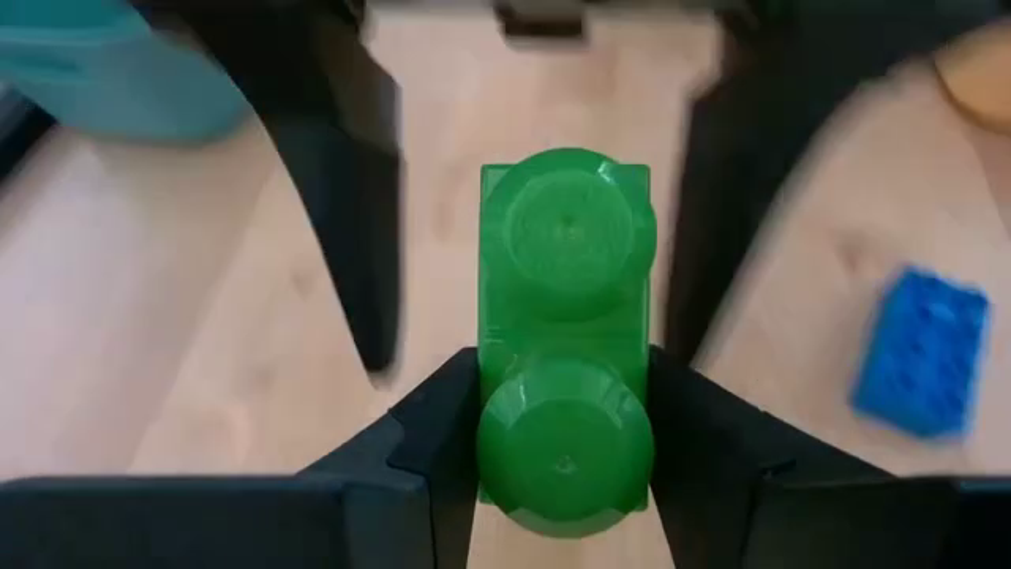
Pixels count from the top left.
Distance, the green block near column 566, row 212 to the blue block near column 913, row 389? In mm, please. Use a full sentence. The estimated distance from the blue block near column 913, row 389 to the green block near column 566, row 212 is 184 millimeters.
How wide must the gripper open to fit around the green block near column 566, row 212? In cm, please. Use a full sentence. The green block near column 566, row 212 measures 2.8 centimeters across.
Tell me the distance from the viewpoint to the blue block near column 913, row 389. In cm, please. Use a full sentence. In this image, the depth of the blue block near column 913, row 389 is roughly 18.7 centimeters.
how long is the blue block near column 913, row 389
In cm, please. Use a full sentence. The longest side of the blue block near column 913, row 389 is approximately 6.2 centimeters.
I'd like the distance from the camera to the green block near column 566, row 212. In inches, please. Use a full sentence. In camera coordinates, the green block near column 566, row 212 has a depth of 3.1 inches.
